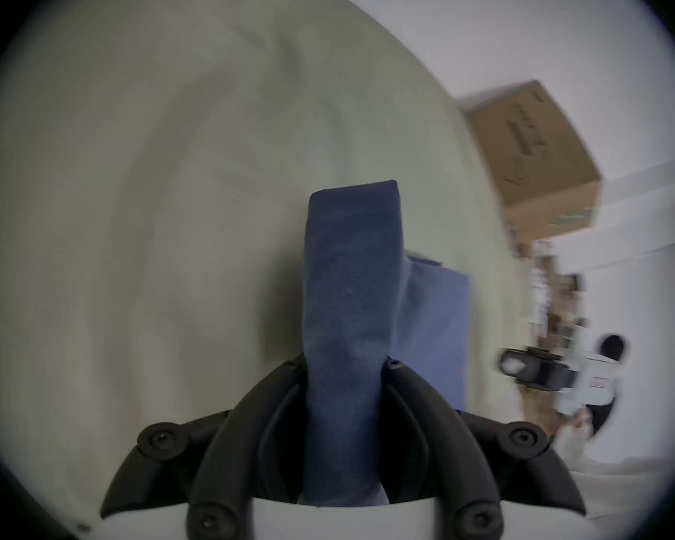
- How far into the scene is the surface at (404, 156), counting from the camera? Round it.
- 10 inches
- Between the surface at (481, 157) and the surface at (234, 365), what's the distance? Round it.
- 38 inches
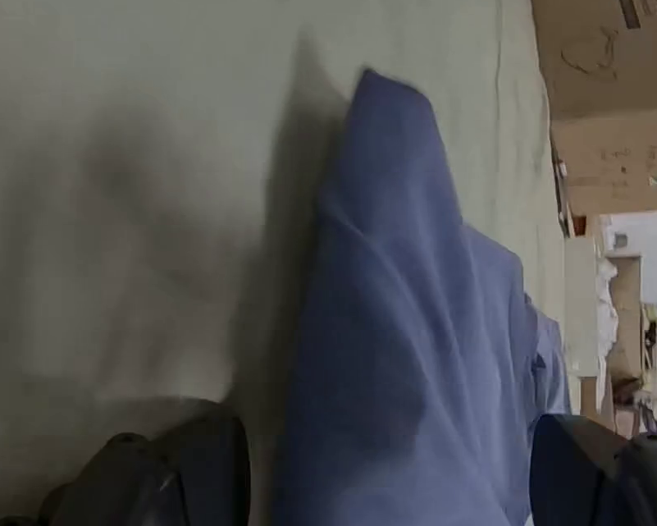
- How far into the scene is the surface at (271, 13), counting from the camera? Round it.
- 5 inches
- Between the surface at (194, 220) and the surface at (461, 95), what's the distance? Round it.
- 9 inches
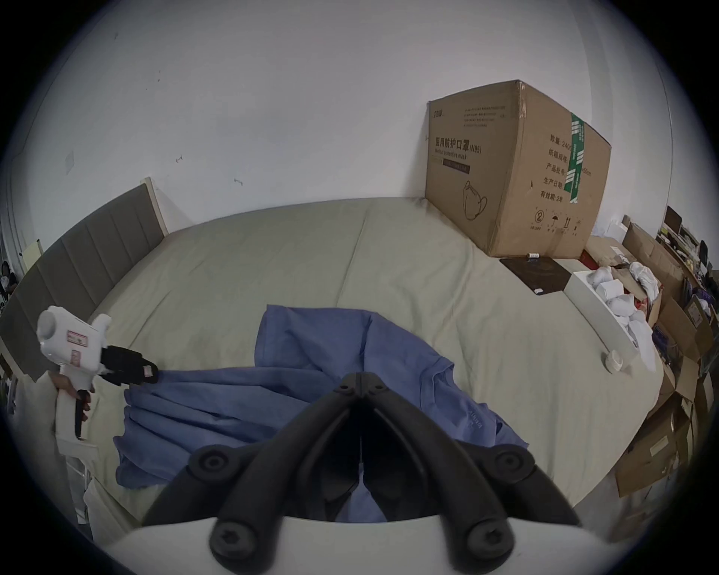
- How far into the scene is the surface at (263, 247), counting from the camera? Round it.
- 24 inches
- Between the surface at (263, 247) and the surface at (245, 117), what's the distance? Round it.
- 27 inches
